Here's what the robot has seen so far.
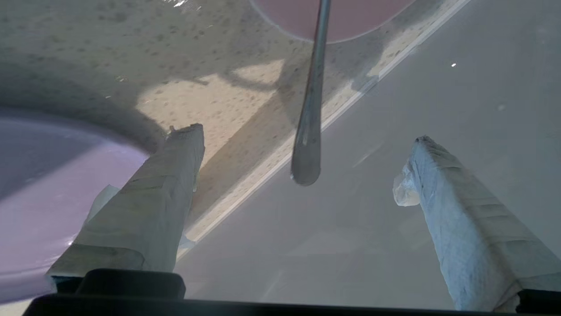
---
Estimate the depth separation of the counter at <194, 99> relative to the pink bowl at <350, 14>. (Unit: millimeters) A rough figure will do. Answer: The counter at <194, 99> sits 53 millimeters further back.
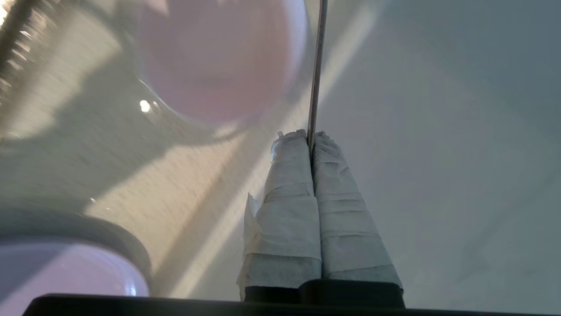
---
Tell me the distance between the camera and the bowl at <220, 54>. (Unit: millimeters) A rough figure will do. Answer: It's 241 millimeters away.
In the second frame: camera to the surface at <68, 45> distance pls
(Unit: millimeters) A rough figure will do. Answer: I'd say 197 millimeters.
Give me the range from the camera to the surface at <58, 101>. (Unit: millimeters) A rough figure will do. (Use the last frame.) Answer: Somewhere near 205 millimeters.
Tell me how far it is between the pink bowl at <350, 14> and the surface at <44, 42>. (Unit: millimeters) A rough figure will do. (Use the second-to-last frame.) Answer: Roughly 153 millimeters in a straight line.
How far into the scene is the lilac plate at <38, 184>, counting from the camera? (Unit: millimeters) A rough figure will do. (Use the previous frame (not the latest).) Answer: Around 192 millimeters.
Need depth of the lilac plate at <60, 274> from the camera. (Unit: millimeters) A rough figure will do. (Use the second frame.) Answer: Its depth is about 238 millimeters.
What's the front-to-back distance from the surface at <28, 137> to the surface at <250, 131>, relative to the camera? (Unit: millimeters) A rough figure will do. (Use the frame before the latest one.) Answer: Looks like 65 millimeters.
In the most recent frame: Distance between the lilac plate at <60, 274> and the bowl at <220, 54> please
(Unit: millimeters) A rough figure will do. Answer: Around 227 millimeters, point to point.
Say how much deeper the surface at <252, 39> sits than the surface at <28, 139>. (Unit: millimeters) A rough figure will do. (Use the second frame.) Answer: by 46 millimeters
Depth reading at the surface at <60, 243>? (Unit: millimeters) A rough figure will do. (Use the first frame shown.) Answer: Around 244 millimeters.
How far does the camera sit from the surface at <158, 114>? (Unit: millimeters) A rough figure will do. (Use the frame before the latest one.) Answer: It's roughly 193 millimeters from the lens.
